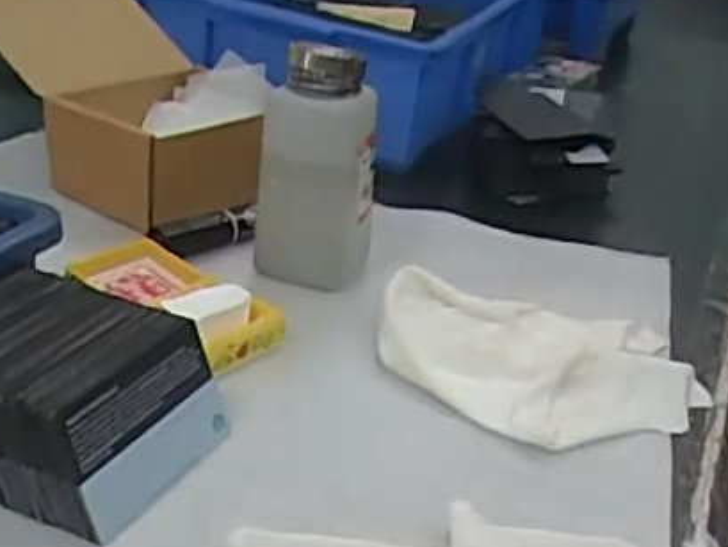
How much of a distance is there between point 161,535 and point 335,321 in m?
0.175

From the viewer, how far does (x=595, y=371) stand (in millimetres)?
490

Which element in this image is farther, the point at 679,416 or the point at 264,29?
the point at 264,29

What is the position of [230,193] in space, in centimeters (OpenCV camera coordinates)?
(-7.6, -4.6, 59.5)

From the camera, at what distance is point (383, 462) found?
440 mm

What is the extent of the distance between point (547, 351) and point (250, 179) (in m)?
0.200

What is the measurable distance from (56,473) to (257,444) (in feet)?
0.318

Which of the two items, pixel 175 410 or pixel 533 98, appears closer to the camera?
pixel 175 410

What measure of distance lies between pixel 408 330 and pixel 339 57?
0.138m

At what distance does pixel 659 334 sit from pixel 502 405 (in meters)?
0.124

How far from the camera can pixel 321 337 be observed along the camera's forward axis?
518 mm

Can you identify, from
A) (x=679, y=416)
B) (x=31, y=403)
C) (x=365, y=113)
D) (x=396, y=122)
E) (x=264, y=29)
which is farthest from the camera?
(x=396, y=122)

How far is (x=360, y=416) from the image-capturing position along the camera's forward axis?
464 millimetres

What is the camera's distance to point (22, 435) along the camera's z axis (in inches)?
14.63

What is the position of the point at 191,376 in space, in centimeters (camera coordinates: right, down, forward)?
(-7.0, 4.2, 42.5)

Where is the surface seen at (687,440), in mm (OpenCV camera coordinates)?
(144, 74, 470)

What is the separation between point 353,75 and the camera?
0.520 metres

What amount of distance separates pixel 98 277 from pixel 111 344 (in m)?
0.146

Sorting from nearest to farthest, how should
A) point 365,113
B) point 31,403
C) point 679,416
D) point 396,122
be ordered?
1. point 31,403
2. point 679,416
3. point 365,113
4. point 396,122

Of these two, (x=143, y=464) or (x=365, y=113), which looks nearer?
(x=143, y=464)

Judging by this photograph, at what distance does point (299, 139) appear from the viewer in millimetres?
518

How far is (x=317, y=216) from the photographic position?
0.549 metres

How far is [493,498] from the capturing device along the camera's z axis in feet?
1.377
